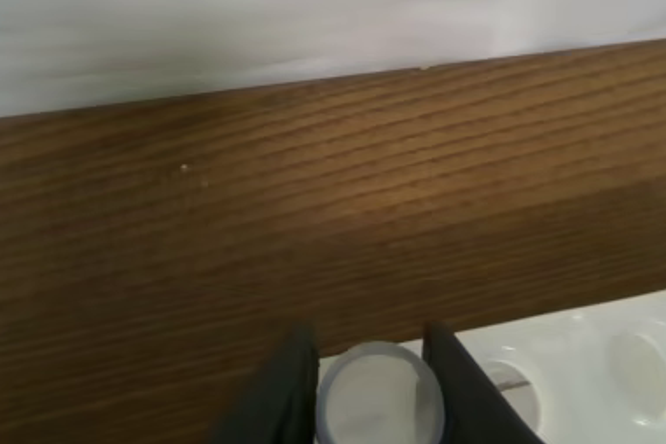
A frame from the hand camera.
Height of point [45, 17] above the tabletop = 5 centimetres
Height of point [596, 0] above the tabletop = 3 centimetres
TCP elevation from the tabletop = 11 centimetres
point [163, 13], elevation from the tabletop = 5 centimetres
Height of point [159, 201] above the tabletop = 0 centimetres
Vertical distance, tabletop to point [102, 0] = 6 centimetres
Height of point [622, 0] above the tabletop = 3 centimetres
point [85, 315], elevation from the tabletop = 0 centimetres
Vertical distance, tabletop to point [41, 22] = 5 centimetres
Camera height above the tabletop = 21 centimetres
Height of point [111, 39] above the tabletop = 4 centimetres
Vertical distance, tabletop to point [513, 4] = 3 centimetres
